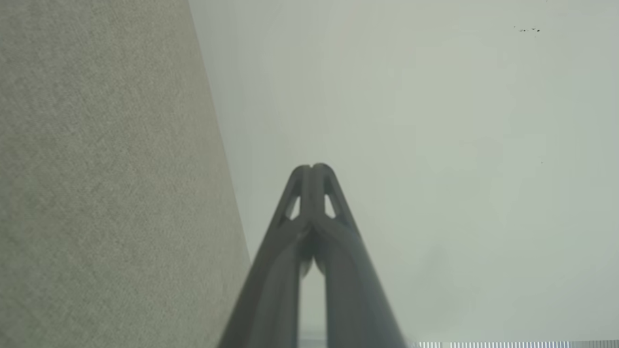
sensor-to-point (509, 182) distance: 70.2 centimetres
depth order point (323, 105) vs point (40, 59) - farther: point (323, 105)
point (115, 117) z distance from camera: 20.6 centimetres
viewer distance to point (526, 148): 65.3 centimetres
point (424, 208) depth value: 77.7 centimetres
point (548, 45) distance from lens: 53.4 centimetres
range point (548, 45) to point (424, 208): 41.6 centimetres
